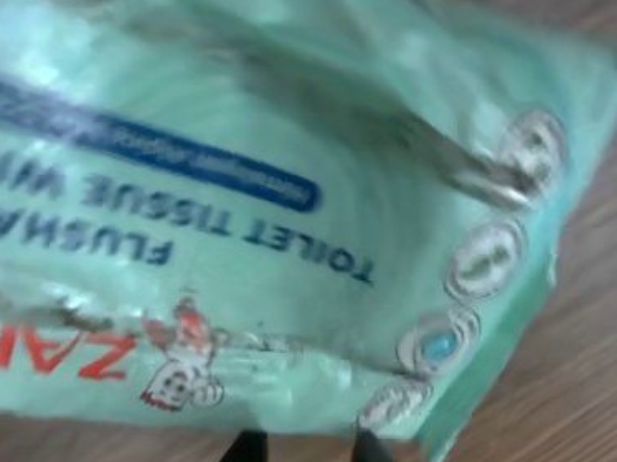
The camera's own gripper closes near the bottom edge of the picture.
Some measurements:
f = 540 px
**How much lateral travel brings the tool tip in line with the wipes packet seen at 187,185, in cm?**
left 1.9 cm

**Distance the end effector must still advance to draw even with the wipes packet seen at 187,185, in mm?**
9 mm

